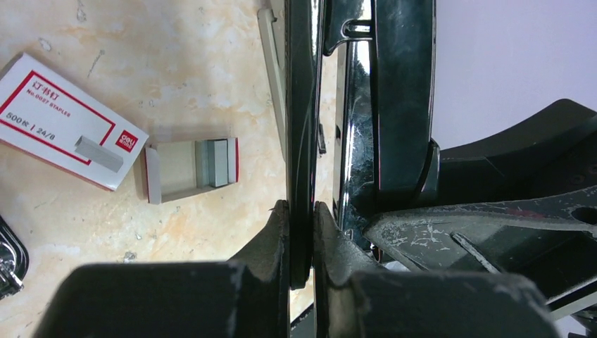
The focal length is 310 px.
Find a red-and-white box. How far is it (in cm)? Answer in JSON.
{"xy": [58, 124], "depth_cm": 14.6}
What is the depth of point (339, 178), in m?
0.128
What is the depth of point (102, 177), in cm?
16.7
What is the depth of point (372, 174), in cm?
12.7
